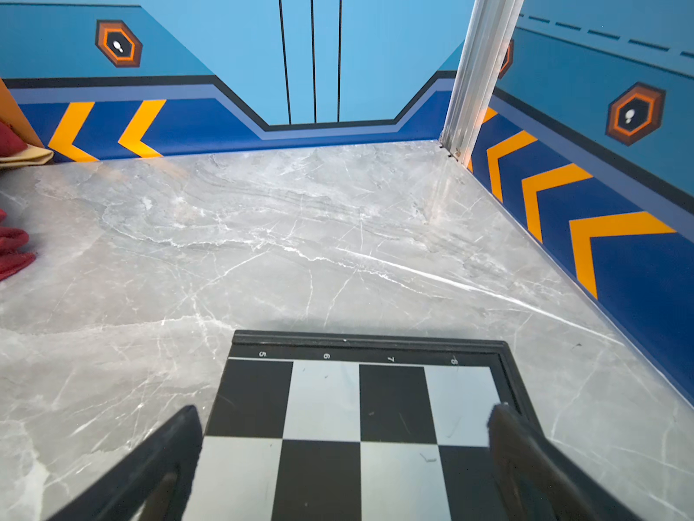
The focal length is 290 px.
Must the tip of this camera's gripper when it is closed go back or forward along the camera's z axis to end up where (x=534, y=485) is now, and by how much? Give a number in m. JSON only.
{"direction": "back", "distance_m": 0.021}

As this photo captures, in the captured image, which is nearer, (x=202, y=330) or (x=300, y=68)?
(x=202, y=330)

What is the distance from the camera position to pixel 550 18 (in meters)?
0.317

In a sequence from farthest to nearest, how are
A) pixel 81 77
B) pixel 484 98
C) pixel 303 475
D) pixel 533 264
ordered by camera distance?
pixel 484 98, pixel 81 77, pixel 533 264, pixel 303 475

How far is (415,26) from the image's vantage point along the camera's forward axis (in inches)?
15.01

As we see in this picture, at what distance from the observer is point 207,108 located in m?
0.391

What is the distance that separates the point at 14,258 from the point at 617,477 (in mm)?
440

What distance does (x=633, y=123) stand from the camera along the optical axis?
0.256 m

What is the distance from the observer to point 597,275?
30.7cm

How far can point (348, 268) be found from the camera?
0.848 ft

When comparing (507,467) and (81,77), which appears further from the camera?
(81,77)

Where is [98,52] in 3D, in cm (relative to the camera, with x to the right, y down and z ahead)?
(-28.7, -22.5, 32.8)

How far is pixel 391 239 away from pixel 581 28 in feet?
0.898

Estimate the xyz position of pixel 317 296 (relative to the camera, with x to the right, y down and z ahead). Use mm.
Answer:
(-24, 27, 238)

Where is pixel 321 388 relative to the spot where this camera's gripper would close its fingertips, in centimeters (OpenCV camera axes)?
(-1.1, 1.3, 5.5)

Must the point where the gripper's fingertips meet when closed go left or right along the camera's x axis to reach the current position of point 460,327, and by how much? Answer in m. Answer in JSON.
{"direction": "right", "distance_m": 0.088}

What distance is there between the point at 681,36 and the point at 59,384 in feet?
1.618

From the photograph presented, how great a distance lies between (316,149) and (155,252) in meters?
0.241

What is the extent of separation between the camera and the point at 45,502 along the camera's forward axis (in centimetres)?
14.5

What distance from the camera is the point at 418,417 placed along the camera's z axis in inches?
5.64

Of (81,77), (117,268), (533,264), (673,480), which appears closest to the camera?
(673,480)

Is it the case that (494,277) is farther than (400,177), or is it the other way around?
(400,177)

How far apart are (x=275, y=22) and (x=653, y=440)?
48.7cm

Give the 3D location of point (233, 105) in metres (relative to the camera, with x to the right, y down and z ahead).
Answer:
(-0.157, -0.200, 0.396)

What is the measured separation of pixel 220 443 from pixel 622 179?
1.216 feet

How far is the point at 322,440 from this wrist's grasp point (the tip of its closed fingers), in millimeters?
50

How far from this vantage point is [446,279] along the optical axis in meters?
0.255
